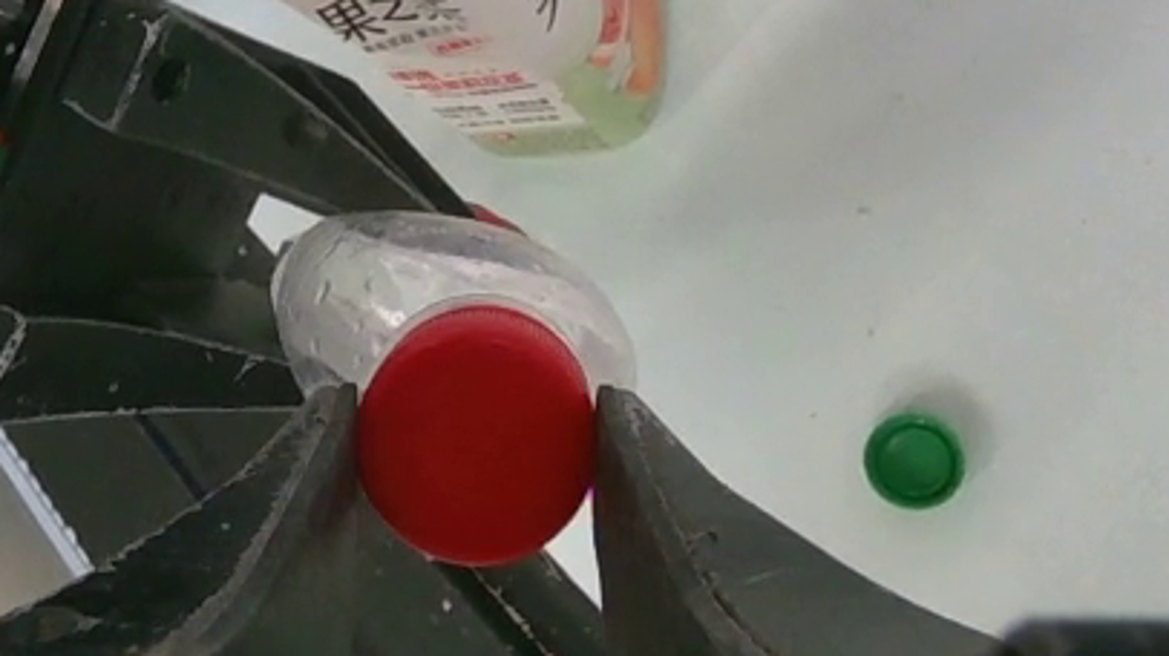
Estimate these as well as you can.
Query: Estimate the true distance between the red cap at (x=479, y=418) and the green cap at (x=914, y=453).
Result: ~10.3 in
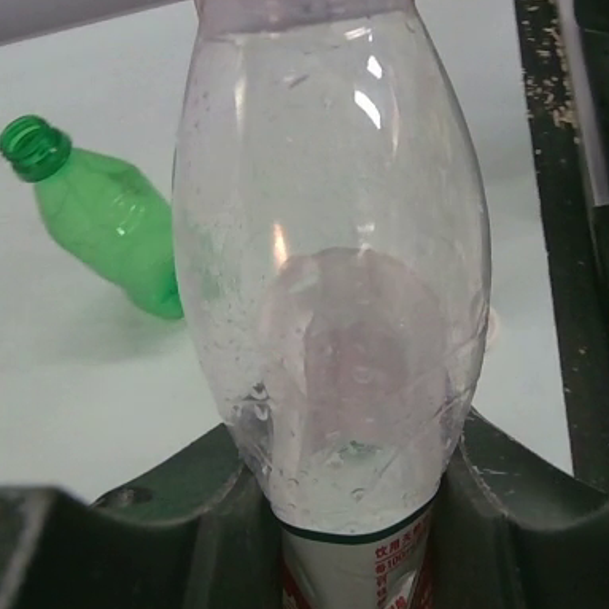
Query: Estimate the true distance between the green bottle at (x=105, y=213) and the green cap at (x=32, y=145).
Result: ~1.9 in
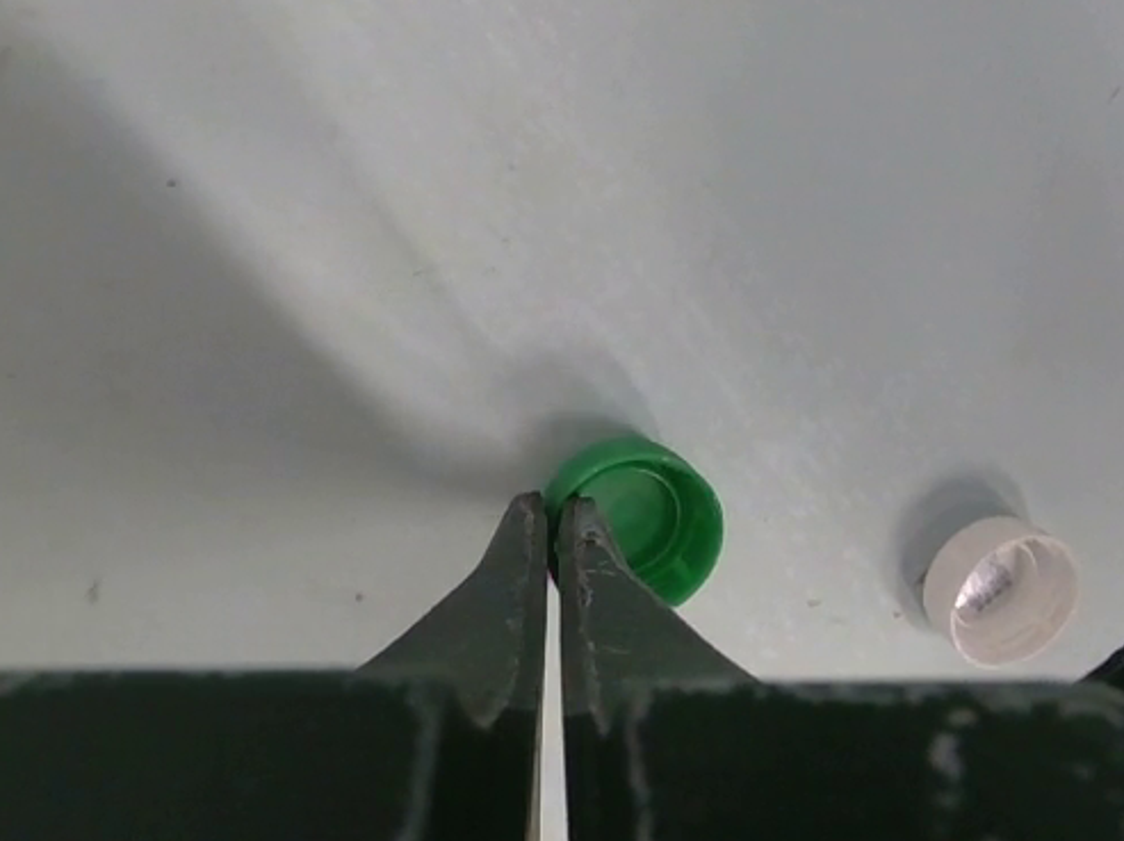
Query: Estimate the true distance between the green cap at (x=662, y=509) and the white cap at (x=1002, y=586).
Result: ~3.3 in
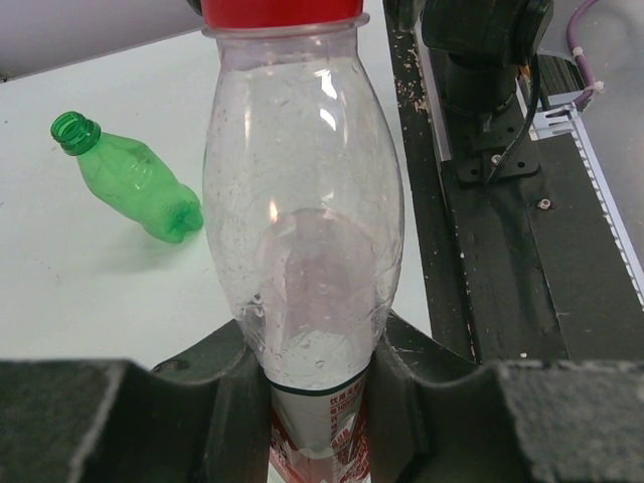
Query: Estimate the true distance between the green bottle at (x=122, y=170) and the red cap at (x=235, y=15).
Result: ~11.3 in
